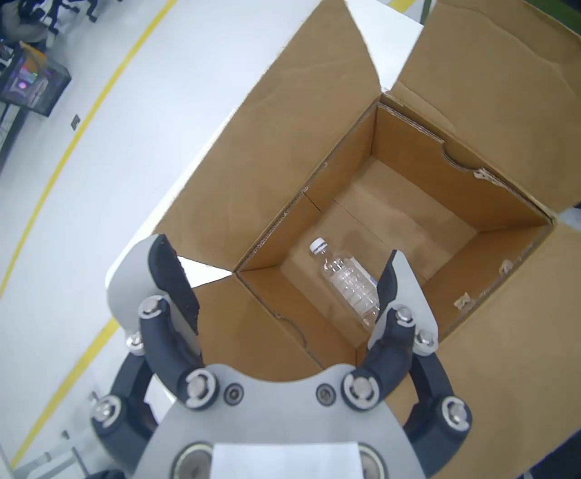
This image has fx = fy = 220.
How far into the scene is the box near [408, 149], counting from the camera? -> 29.9 centimetres
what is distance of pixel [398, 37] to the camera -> 39.6 centimetres
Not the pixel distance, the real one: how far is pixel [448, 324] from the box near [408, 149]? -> 23.1 centimetres
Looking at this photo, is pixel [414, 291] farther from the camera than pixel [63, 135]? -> nope
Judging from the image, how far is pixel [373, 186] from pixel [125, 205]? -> 165.7 centimetres
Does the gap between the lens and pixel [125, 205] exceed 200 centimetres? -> nope
